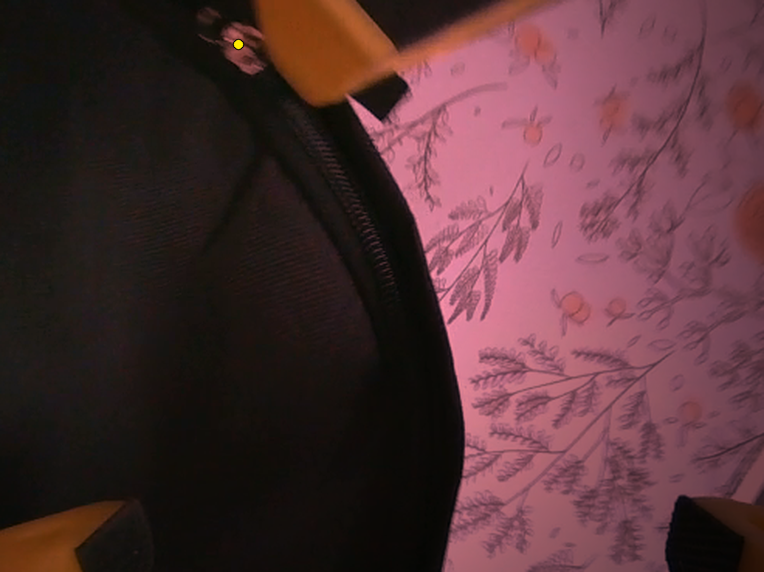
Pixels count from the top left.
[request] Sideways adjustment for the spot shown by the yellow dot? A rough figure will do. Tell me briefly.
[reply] Should be 40mm to the left.
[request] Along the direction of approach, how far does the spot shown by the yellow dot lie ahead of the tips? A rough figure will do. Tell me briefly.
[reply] Approximately 84mm.
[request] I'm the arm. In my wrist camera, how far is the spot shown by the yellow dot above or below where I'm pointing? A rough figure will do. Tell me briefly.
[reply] Estimate: 66mm up.
